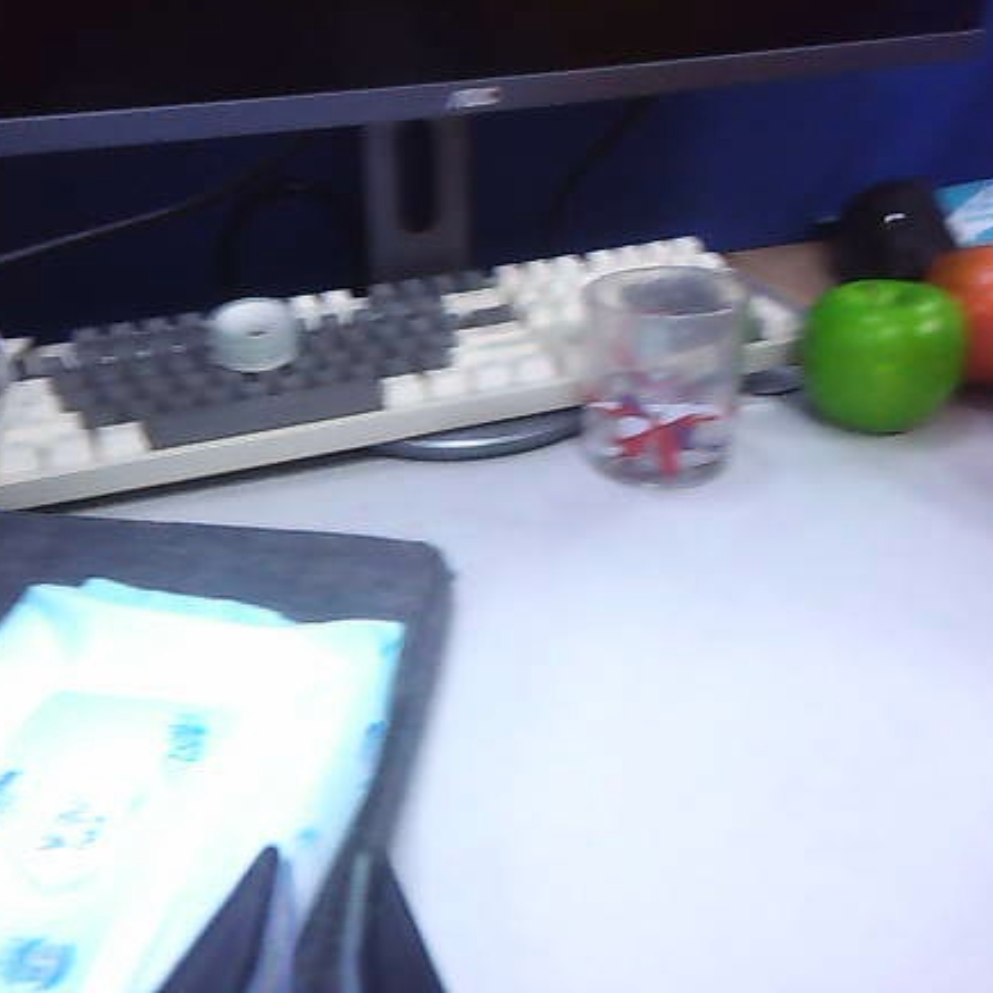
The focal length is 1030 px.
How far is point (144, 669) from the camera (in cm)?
29.0
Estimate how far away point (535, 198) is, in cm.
69.0
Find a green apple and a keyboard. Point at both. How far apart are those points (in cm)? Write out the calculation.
Green apple: pixel (882, 339), depth ≈ 52.0 cm
Keyboard: pixel (123, 407), depth ≈ 53.1 cm
Difference across the image ≈ 38.6 cm
Depth difference = 53.1 - 52.0 = 1.1 cm
Straight-line distance = √(difference across the image² + depth difference²) = √(38.6² + 1.1²) = 38.6 cm
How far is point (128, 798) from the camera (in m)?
0.24
